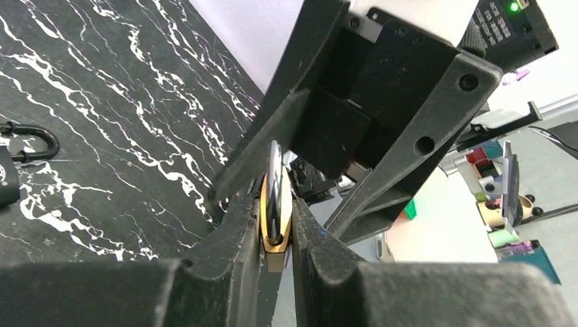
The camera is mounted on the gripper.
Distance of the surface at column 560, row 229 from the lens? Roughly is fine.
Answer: 248 cm
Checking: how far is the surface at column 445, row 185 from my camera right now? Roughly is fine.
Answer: 302 cm
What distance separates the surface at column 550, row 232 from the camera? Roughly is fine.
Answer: 250 cm
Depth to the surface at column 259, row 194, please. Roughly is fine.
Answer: 14 cm
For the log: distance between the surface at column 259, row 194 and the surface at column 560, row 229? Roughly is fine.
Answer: 315 cm
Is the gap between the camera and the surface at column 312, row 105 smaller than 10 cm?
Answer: no
